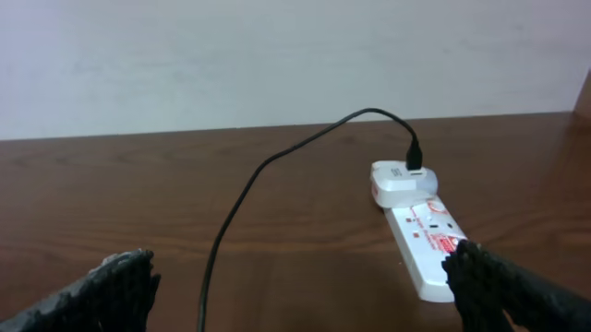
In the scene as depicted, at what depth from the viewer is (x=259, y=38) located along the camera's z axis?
54.8 centimetres

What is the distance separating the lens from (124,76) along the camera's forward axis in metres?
0.583

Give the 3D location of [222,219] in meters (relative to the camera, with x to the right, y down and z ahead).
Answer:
(-0.089, 0.069, 0.379)

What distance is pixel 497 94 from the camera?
58.8 cm

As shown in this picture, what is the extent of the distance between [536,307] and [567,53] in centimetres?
70.7

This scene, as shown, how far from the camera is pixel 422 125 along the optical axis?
57.9cm

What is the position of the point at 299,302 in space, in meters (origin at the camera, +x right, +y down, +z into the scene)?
(0.006, 0.125, 0.271)

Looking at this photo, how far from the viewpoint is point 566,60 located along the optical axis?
21.82 inches

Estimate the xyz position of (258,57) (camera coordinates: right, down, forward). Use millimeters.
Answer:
(-65, -202, 563)

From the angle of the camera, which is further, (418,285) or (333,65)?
(333,65)

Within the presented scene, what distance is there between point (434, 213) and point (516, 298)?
284 mm

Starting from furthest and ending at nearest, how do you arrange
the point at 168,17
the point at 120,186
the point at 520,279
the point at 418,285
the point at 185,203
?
the point at 168,17
the point at 120,186
the point at 185,203
the point at 418,285
the point at 520,279

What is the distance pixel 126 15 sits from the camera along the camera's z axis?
21.00 inches

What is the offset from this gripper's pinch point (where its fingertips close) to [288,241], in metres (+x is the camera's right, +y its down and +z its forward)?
(-0.005, 0.051, 0.242)

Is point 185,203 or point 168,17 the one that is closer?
point 185,203

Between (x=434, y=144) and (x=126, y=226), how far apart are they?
48.6 cm

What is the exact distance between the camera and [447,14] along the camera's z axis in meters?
0.524

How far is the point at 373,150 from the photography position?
496 mm

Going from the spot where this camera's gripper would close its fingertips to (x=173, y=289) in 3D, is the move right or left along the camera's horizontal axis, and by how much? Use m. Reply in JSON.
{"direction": "left", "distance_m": 0.118}

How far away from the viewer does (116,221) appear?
391mm

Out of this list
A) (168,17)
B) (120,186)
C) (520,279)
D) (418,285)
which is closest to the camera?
(520,279)

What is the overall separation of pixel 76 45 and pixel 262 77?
13.92 inches

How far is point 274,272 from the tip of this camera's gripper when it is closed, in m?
0.221

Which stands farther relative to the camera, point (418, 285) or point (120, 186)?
point (120, 186)

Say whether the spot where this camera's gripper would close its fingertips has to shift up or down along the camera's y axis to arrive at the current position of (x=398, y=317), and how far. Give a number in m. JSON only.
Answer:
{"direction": "down", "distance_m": 0.095}

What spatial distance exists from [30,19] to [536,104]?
974 millimetres

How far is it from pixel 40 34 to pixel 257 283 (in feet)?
2.024
